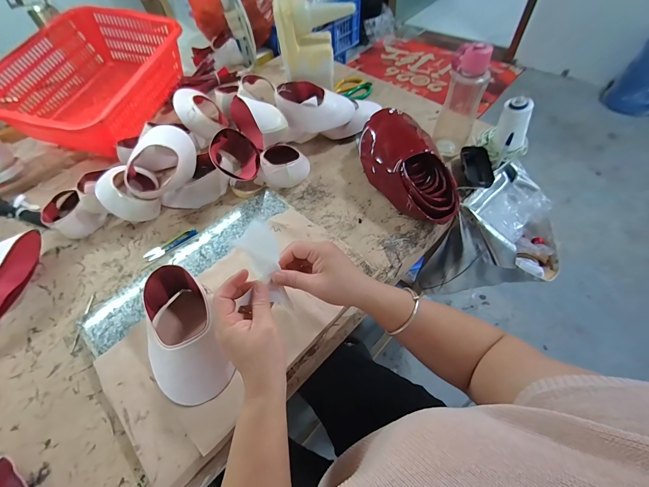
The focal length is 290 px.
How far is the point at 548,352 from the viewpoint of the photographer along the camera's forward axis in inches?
40.66

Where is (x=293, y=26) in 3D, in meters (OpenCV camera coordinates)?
(-0.071, -0.491, 0.647)

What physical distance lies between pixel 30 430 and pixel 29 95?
0.752m

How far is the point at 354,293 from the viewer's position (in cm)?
33.4

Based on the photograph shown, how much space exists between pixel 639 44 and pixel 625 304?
4.982ft

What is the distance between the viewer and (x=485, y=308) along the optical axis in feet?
3.750

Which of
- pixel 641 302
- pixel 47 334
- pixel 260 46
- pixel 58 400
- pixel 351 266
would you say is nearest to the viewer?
pixel 351 266

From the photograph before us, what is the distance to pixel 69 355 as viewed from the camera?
1.466ft

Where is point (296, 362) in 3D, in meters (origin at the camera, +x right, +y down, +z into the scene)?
(-0.041, 0.171, 0.412)

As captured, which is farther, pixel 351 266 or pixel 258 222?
pixel 258 222

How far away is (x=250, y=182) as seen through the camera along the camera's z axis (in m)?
0.624

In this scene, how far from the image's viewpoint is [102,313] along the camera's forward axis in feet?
1.531

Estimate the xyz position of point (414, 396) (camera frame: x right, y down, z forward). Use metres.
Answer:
(0.172, 0.293, 0.548)

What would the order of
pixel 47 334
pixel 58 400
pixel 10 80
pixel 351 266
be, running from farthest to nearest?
pixel 10 80, pixel 47 334, pixel 58 400, pixel 351 266

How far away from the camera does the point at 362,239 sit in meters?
0.528

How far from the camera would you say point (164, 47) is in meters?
0.705

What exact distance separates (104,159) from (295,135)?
18.79 inches

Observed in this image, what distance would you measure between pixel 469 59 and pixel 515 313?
3.219 feet

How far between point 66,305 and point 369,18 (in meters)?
2.574

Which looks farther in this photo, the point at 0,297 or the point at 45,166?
the point at 45,166

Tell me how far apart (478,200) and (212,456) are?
622 mm

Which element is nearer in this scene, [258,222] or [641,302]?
[258,222]

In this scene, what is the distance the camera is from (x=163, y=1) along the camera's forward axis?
1523 millimetres
